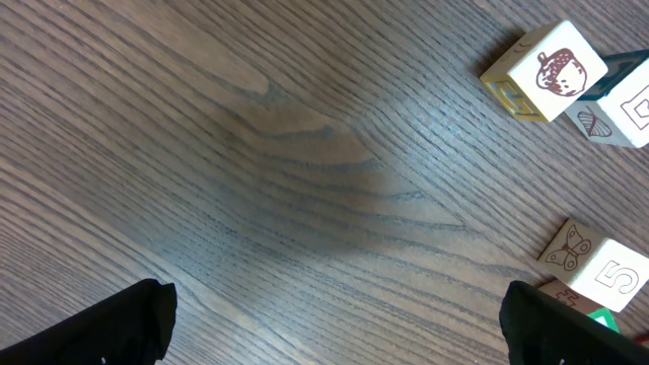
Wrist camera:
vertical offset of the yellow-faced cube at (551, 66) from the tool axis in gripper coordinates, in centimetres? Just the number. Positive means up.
5.6
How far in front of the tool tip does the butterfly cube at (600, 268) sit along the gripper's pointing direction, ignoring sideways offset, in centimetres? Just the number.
5.4
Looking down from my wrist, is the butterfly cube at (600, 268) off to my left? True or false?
False
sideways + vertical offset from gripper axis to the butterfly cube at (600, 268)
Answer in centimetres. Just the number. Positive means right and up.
13.5, -3.5
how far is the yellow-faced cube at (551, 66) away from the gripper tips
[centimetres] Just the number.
13.4
